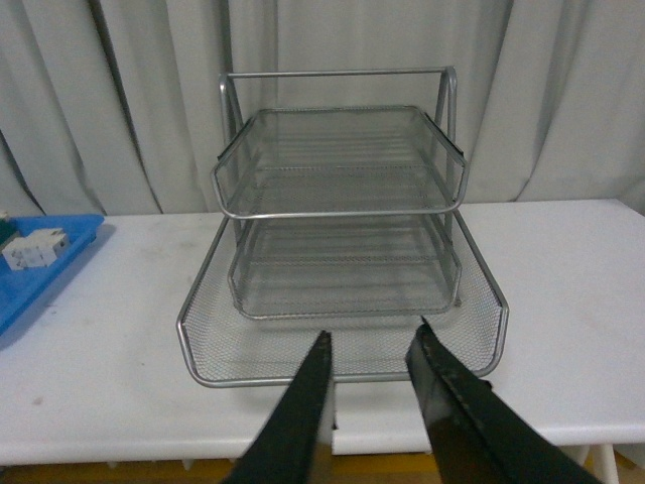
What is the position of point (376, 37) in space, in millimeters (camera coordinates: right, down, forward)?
(77, -303, 577)

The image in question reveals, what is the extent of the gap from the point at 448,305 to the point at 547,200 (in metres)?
0.431

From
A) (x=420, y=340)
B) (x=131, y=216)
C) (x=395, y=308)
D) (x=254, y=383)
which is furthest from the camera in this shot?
(x=131, y=216)

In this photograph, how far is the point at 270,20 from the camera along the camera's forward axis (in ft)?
1.858

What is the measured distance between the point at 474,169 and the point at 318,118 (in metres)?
0.285

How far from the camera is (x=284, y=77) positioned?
589 mm

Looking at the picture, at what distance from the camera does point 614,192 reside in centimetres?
73.8

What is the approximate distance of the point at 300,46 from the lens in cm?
58.0

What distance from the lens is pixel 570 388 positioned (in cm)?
40.2

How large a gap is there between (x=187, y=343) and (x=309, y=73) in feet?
1.414

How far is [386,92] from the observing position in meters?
0.615

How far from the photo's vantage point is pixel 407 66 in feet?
1.954

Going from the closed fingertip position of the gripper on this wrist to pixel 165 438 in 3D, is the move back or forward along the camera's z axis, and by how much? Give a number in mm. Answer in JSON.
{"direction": "forward", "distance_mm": 268}

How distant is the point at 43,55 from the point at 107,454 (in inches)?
22.15

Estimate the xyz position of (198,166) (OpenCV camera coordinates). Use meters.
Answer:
(-0.217, -0.139, 0.695)

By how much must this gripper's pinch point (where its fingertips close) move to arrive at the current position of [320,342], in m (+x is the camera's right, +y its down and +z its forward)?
(-0.008, -0.001, -0.010)

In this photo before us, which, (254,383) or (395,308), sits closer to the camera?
(254,383)

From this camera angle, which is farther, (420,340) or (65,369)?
(65,369)

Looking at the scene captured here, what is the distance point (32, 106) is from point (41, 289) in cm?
30.6

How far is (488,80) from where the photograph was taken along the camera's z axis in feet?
2.033

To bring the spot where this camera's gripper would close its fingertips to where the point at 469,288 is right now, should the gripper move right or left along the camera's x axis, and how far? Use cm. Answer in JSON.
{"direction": "right", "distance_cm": 13.2}

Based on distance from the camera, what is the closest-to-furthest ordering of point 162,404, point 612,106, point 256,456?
point 256,456, point 162,404, point 612,106

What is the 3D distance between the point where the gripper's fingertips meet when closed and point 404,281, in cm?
47.6

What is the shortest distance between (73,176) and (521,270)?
0.766 metres

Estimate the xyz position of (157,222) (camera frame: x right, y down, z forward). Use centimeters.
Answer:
(-30.8, -4.6, 74.6)

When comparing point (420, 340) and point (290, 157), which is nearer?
point (420, 340)

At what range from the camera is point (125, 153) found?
0.688 m
